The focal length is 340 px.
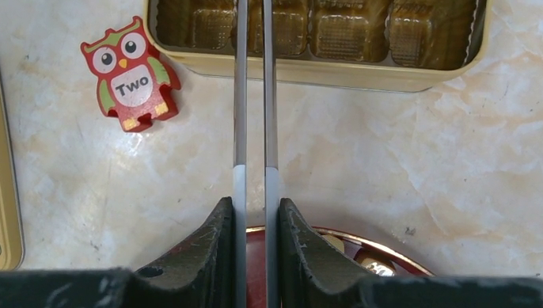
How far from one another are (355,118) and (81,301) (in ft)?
0.726

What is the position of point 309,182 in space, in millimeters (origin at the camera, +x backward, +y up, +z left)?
(-241, -20, -26)

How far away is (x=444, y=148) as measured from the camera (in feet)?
0.757

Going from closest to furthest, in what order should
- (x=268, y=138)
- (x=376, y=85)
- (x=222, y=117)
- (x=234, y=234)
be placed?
(x=234, y=234), (x=268, y=138), (x=376, y=85), (x=222, y=117)

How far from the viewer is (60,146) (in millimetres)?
259

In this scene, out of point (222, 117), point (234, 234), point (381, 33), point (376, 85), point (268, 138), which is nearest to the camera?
point (234, 234)

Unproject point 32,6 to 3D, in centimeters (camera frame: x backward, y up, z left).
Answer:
(-25.7, 11.2, 18.2)

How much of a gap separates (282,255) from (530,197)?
8.13 inches

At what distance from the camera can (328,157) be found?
23.9cm

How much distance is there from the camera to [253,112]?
24.3 centimetres

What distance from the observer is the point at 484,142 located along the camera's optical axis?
0.748ft

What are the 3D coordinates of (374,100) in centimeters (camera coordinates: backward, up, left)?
(-23.4, 3.6, -7.0)

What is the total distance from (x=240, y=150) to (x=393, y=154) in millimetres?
135

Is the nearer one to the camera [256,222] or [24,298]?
[24,298]

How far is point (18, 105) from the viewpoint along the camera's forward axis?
0.858 ft

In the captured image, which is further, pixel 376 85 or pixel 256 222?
pixel 256 222

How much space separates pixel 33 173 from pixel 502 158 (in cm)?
34.1

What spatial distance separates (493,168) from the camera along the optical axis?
228mm

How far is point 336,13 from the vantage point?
221 mm

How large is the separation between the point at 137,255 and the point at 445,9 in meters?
0.265

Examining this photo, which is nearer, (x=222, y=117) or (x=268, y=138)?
(x=268, y=138)

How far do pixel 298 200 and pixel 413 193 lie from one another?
0.079 m

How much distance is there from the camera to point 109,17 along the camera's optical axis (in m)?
0.251
